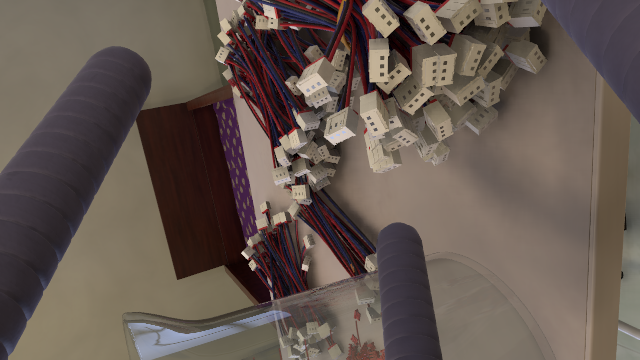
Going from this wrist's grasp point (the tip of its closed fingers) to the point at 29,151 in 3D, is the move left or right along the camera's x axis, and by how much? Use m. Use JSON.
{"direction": "left", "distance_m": 0.064}

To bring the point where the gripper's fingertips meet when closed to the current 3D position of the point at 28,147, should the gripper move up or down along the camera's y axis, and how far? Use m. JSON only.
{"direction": "down", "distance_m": 0.018}

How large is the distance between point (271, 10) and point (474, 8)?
12.1 cm

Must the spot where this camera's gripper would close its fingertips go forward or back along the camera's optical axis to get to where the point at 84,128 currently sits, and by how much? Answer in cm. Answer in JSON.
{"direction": "back", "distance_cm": 4.0}

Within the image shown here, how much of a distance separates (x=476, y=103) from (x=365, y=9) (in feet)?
0.213

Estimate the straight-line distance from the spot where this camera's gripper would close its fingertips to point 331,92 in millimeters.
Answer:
130

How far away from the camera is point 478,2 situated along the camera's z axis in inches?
5.25

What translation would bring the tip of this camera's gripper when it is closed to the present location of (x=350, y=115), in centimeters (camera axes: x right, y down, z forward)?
(0.3, 0.3, 1.7)

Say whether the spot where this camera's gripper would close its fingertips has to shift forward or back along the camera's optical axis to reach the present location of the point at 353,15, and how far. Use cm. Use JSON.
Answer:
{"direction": "forward", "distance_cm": 4.9}

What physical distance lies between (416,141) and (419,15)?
6.1cm

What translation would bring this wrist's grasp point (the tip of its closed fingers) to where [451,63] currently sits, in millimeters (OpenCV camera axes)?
(32, -10, 0)

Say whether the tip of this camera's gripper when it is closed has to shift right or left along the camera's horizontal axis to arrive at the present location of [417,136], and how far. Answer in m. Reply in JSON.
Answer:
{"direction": "right", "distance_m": 0.027}

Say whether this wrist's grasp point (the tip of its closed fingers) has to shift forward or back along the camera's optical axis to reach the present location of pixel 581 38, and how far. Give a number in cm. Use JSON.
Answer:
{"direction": "back", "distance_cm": 7.1}

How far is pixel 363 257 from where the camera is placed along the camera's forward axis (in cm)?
28.5

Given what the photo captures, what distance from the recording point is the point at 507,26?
6.12 inches

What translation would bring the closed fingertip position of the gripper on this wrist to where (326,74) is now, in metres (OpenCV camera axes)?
(-0.005, -0.009, 0.010)

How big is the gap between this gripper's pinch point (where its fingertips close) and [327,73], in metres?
0.015

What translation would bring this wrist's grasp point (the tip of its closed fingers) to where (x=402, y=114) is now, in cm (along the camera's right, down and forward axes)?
(2.1, 0.2, 2.4)

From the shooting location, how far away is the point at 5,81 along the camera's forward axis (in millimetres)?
2262

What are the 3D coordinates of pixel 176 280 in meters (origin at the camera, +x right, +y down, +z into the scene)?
(-0.826, 0.578, 2.683)
